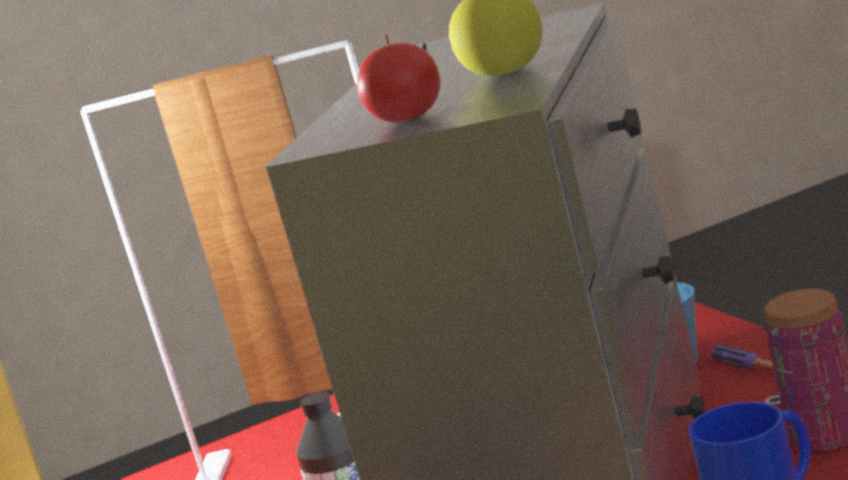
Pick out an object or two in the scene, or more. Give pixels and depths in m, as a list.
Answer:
- bottle (324, 442): 1.539 m
- screwdriver (739, 358): 1.761 m

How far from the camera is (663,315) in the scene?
158.2 cm

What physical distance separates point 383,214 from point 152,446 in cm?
335.8

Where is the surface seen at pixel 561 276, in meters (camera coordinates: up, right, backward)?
(-0.029, 0.111, -1.247)

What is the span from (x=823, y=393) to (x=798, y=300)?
9.3 cm

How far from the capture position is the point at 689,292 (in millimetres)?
1817

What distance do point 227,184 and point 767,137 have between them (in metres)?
3.65

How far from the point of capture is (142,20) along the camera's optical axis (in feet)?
14.06

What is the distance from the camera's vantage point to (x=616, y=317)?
129.3 cm

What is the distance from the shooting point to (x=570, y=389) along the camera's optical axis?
1278 millimetres

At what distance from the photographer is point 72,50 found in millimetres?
4230

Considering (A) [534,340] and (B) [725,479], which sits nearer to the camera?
(A) [534,340]

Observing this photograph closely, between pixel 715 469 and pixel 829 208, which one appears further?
pixel 829 208

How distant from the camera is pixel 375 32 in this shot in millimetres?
4540

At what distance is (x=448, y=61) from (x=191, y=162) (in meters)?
0.35

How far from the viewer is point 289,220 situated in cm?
128.3

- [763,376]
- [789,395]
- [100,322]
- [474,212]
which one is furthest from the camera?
[100,322]

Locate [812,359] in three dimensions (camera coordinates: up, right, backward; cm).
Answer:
(-11.5, 37.3, -148.6)
